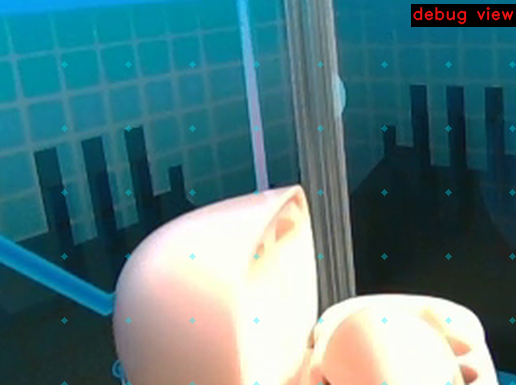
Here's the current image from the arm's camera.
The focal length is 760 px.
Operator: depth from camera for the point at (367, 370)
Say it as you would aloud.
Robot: seven centimetres
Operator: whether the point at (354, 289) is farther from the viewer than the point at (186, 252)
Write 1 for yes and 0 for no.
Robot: 1
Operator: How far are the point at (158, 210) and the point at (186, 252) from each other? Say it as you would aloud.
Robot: sixty-six centimetres
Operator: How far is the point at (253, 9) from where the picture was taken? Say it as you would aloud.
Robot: seventy-eight centimetres
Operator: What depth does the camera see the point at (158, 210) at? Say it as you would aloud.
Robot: seventy-two centimetres
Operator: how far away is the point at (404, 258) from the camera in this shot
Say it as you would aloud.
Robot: eighty-three centimetres
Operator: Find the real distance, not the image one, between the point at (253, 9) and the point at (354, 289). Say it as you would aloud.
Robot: thirty-four centimetres
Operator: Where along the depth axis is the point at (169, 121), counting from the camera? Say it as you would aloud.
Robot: seventy-two centimetres
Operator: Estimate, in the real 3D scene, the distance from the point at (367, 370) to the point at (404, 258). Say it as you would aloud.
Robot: seventy-eight centimetres
